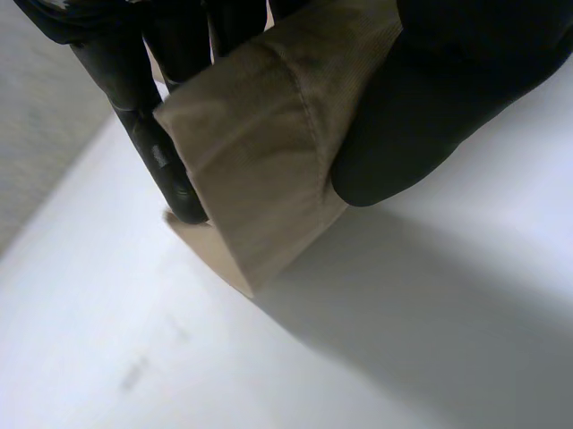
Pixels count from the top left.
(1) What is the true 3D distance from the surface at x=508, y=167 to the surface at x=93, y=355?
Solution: 33.8 cm
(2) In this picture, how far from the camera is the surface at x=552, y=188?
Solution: 16.7 cm
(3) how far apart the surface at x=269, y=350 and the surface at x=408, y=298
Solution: 8.5 cm
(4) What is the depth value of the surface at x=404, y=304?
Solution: 17.6 cm
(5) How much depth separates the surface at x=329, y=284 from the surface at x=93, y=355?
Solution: 9.7 cm
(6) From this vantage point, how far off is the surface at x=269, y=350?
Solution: 20.4 cm
